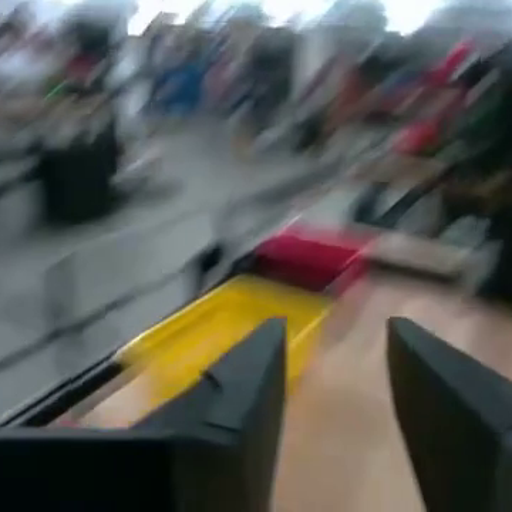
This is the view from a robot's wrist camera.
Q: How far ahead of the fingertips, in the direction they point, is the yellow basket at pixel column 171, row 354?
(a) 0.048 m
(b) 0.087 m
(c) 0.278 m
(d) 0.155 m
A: (c) 0.278 m
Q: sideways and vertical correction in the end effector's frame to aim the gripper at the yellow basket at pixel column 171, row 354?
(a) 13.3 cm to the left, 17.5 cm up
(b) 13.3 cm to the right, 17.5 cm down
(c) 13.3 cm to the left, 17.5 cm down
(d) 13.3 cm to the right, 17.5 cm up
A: (c) 13.3 cm to the left, 17.5 cm down
